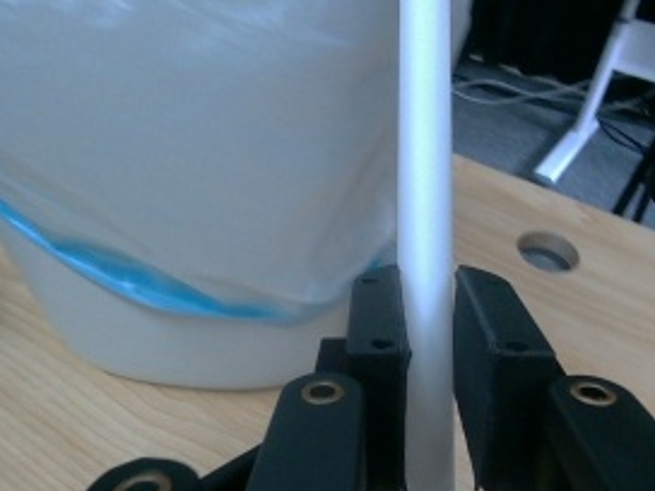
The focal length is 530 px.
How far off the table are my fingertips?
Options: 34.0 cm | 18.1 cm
18.1 cm
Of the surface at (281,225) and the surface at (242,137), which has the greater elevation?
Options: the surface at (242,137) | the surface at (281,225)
the surface at (242,137)
